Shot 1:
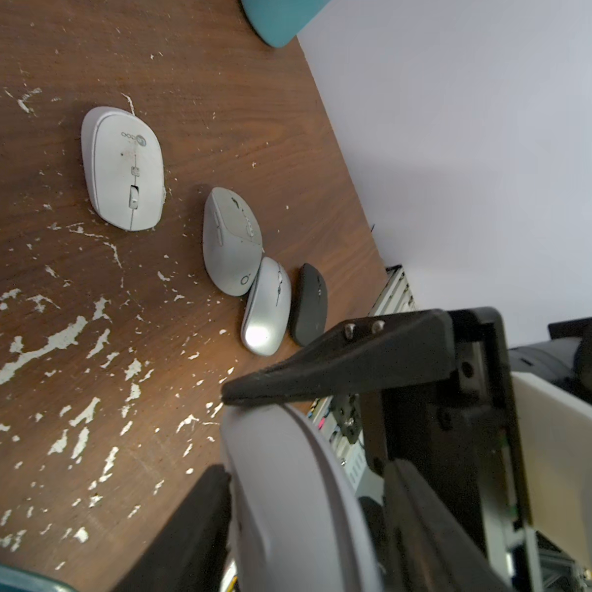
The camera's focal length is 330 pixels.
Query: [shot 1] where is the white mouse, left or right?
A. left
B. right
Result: A.
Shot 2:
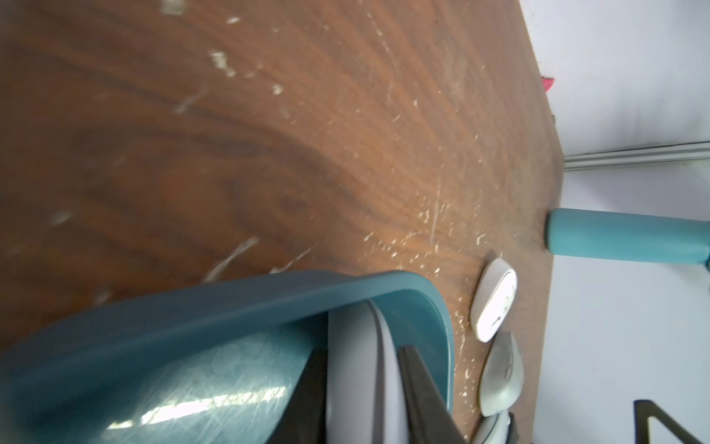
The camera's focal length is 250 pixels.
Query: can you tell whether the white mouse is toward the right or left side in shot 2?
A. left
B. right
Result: B.
